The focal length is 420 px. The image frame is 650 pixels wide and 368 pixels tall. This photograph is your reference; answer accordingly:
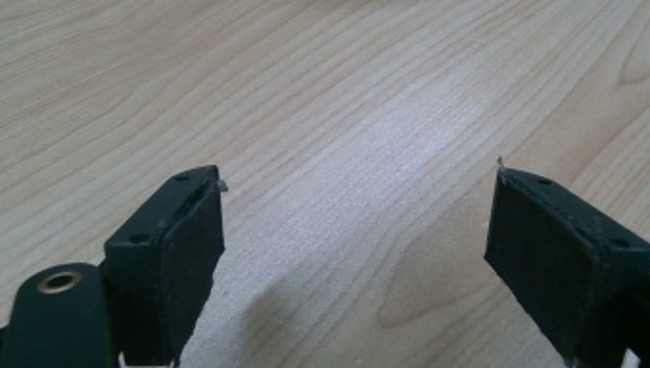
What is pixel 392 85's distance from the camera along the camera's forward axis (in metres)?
0.16

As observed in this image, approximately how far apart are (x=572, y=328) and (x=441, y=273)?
47mm

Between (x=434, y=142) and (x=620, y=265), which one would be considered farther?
(x=434, y=142)

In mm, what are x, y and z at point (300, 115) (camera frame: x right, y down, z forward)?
(-9, -25, 154)

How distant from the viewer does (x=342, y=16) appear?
0.18 metres

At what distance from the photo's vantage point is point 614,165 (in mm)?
136

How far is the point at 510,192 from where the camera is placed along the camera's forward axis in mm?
89

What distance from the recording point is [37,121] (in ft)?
0.52

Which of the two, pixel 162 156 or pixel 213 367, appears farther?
pixel 162 156

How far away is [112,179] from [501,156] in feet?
0.44

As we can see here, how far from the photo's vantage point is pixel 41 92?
0.17m

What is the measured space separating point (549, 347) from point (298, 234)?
7.4 centimetres

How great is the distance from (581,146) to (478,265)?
0.06 metres

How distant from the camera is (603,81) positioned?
15.5 cm

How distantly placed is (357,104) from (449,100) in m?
0.03

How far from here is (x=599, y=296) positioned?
69 mm

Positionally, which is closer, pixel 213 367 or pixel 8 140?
pixel 213 367

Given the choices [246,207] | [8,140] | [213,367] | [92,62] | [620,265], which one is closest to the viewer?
[620,265]

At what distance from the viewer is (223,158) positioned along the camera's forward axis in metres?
0.14

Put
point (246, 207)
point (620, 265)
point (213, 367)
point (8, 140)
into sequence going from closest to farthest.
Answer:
point (620, 265) < point (213, 367) < point (246, 207) < point (8, 140)

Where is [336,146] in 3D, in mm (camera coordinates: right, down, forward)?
(4, -13, 145)

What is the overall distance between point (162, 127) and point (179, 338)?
0.326 feet

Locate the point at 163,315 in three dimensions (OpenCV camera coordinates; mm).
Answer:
(-27, 22, 70)
